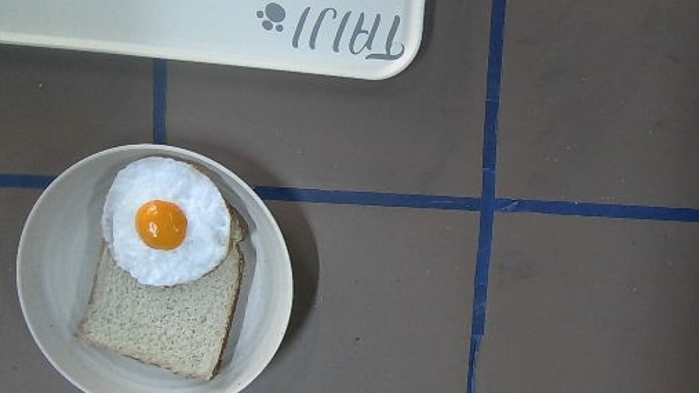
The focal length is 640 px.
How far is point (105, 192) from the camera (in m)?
0.468
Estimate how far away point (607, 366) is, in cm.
50.3
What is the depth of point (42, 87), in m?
0.469
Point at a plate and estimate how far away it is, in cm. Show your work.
Pixel: (59, 246)
Endpoints: (17, 279), (292, 279)
Apparent size = 292 - 17 = 275 px
True size ≈ 19.9 cm
Distance from the camera = focal length × true size / apparent size = 640 × 19.9 / 275 = 46.3 cm
